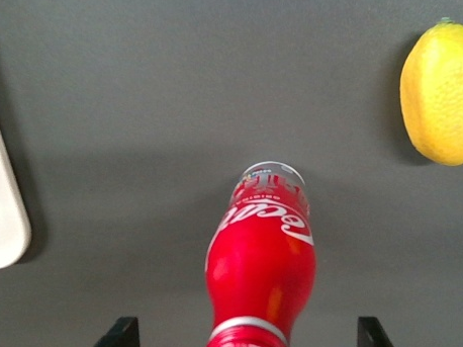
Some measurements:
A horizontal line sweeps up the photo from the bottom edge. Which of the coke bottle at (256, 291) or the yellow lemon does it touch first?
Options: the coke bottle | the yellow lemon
the coke bottle
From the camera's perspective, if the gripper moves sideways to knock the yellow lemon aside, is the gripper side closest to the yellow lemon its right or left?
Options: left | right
right
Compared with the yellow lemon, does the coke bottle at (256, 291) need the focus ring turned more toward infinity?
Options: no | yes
no
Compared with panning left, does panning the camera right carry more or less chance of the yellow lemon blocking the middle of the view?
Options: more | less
more
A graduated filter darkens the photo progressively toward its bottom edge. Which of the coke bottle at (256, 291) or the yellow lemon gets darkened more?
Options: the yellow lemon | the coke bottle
the coke bottle
